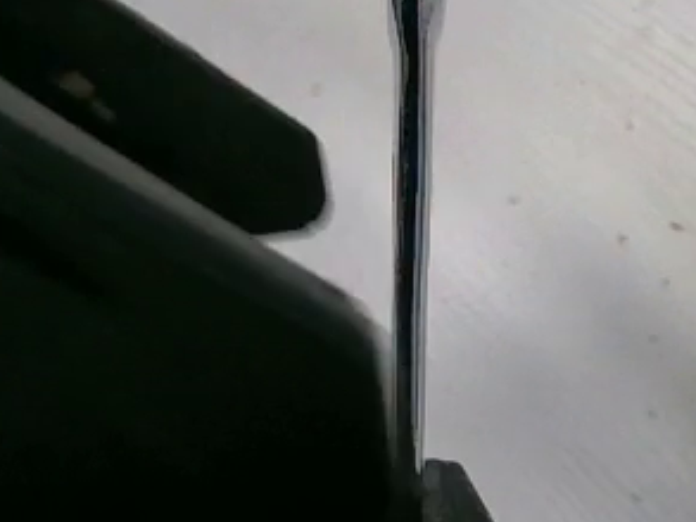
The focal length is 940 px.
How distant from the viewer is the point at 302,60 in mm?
332

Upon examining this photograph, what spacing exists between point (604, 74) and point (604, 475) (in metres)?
0.12

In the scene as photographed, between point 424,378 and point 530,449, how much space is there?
0.130ft

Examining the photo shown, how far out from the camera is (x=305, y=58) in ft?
1.09

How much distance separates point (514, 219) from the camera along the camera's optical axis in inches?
11.03

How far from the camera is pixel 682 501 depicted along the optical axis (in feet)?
0.79

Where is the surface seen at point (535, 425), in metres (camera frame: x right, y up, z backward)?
(0.054, -0.048, -0.265)

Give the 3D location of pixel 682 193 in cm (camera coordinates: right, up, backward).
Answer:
(9.3, 1.9, -25.5)

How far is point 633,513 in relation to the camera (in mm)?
246

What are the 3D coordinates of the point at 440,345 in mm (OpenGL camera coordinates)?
(29, -26, -286)

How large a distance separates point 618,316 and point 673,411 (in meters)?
0.03

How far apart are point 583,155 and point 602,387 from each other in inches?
2.68

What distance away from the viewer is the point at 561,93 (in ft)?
0.92

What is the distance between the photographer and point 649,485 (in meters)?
0.24

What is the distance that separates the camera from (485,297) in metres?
0.28

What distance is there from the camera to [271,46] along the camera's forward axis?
13.39 inches

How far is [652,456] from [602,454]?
1.4 cm
